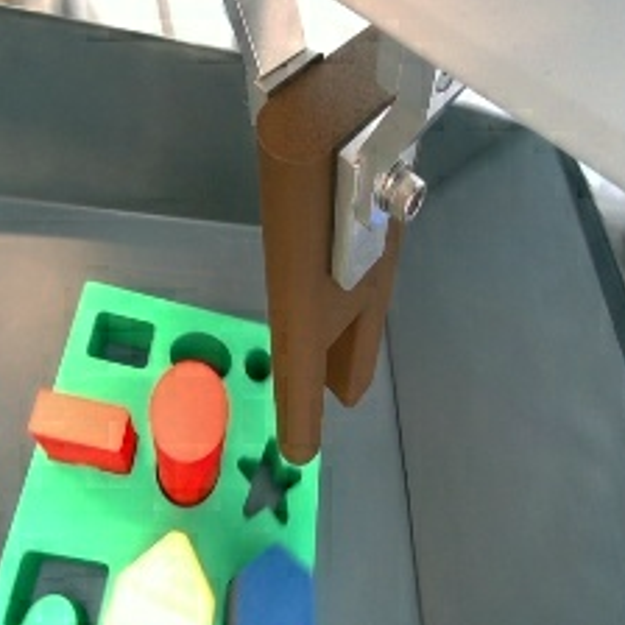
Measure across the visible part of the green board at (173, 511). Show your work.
Actual size ≈ 22.9 cm
Opposite edges: (31, 468), (314, 555)
Size in pixels = √((314 − 31)² + (555 − 468)²) = 296 px
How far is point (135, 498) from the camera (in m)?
0.34
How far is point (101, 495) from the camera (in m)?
0.34
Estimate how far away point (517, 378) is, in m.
0.41
